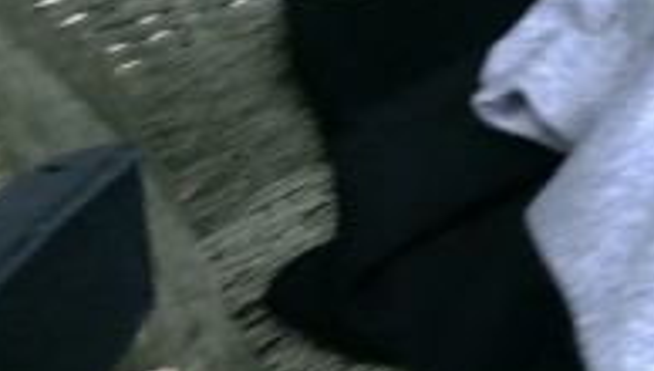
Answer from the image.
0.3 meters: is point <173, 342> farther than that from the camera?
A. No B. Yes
A.
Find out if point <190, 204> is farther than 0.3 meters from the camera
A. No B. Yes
A.
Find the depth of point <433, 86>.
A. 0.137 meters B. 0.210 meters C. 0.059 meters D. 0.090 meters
B.
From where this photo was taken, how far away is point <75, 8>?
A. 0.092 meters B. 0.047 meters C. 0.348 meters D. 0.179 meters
D.
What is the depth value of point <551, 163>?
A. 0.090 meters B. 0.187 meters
B.
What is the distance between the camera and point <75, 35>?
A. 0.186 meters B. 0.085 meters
A.
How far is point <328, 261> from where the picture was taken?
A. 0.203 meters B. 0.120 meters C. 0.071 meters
A.
